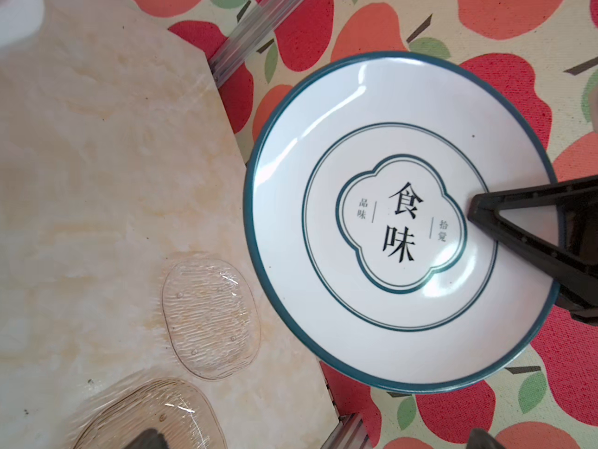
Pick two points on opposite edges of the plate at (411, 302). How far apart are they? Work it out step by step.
Real size ≈ 17.7 cm
Edge pixels: (396, 53), (403, 391)
Apparent size = sqrt((403 - 396)^2 + (391 - 53)^2) = 338 px
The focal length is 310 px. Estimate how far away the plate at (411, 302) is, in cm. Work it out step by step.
Depth = focal length * real size / apparent size = 310 * 17.7 / 338 = 16.2 cm
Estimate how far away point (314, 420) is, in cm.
50.1
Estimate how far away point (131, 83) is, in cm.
43.3
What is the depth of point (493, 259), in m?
0.177
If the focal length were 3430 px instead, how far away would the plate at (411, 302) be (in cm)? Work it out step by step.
Depth = focal length * real size / apparent size = 3430 * 17.7 / 338 = 179.6 cm
